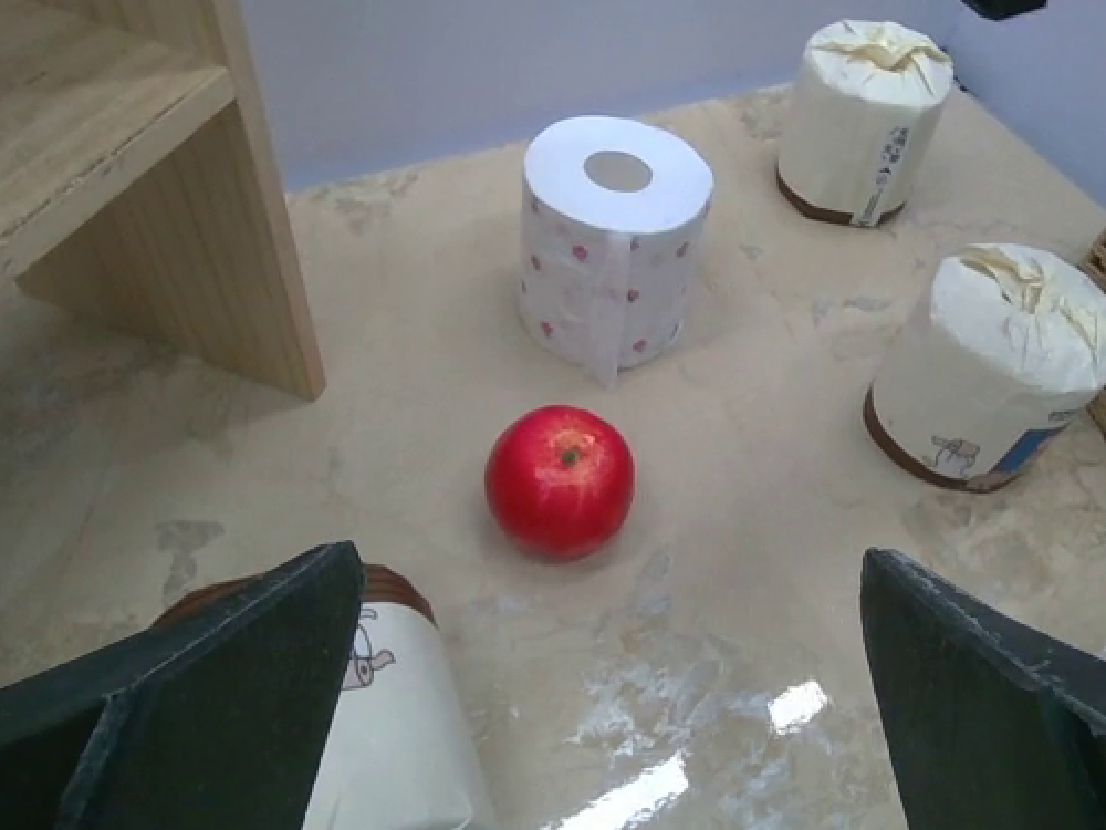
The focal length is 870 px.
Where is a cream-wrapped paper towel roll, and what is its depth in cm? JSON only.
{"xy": [874, 78], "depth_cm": 59.6}
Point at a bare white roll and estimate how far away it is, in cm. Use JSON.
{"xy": [620, 189], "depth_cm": 50.0}
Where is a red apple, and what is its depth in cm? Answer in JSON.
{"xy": [560, 474], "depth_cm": 41.8}
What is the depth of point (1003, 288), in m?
0.483
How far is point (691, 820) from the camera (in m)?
0.398
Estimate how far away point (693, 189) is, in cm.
49.3
